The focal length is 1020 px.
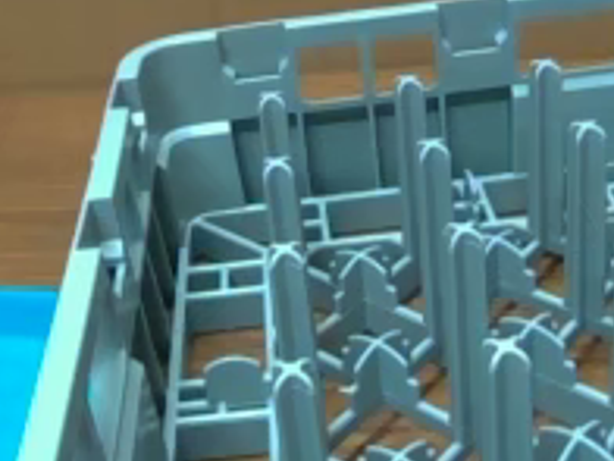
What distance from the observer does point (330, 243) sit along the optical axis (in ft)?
1.415

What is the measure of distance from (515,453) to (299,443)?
0.055m

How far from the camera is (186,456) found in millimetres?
356

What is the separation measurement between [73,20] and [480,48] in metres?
0.304

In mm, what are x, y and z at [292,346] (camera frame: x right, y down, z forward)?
(-4, 33, 305)

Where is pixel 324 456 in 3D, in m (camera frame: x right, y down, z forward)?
(0.004, 0.055, 0.261)

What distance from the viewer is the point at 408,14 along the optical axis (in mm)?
423

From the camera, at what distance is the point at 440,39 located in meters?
0.429

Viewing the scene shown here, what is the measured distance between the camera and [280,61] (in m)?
0.434

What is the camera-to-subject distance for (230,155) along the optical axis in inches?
17.61

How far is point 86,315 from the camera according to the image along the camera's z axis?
0.271 m

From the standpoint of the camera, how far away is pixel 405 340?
1.284 ft

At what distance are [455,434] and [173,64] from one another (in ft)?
0.635

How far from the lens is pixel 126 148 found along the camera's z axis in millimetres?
358

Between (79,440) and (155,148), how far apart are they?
0.194m

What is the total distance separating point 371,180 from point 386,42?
6.4 cm

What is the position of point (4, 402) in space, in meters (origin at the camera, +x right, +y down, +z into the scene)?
(-0.117, 0.065, 0.397)

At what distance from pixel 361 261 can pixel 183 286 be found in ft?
0.252
